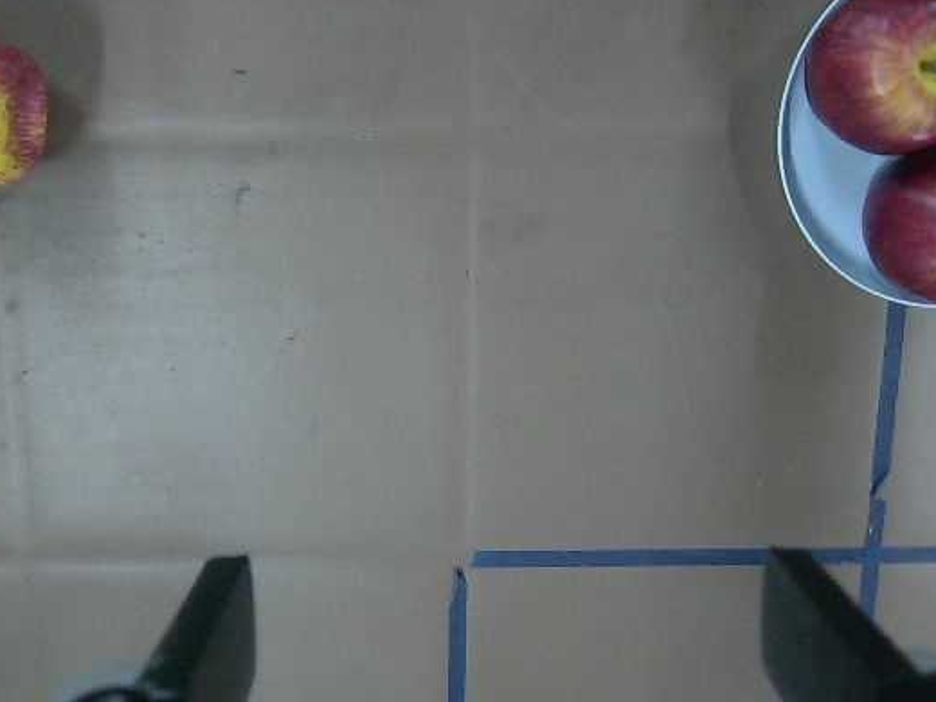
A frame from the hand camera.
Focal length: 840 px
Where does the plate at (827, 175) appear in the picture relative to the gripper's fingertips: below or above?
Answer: Above.
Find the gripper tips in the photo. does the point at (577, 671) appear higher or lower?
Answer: Lower.
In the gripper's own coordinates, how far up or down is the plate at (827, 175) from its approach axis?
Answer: 76 millimetres up.
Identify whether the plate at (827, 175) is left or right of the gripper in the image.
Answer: Right.
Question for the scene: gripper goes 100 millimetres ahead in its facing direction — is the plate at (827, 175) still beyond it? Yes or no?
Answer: Yes.
